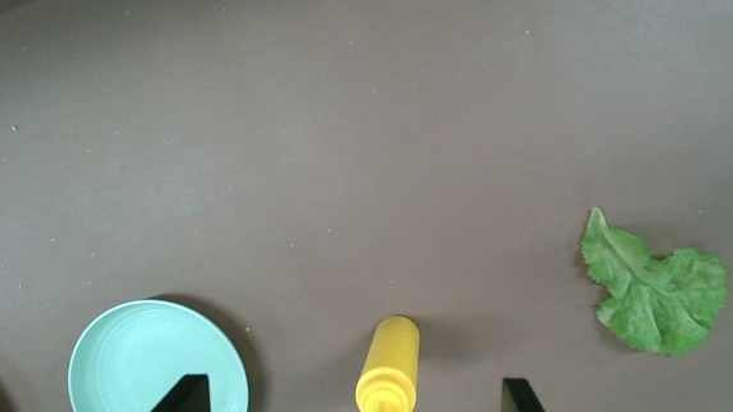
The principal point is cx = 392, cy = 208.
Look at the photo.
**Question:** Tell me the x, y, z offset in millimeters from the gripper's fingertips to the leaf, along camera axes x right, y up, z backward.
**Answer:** (278, -37, -325)

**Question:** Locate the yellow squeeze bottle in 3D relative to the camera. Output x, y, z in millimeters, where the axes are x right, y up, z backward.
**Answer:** (-6, -137, -375)

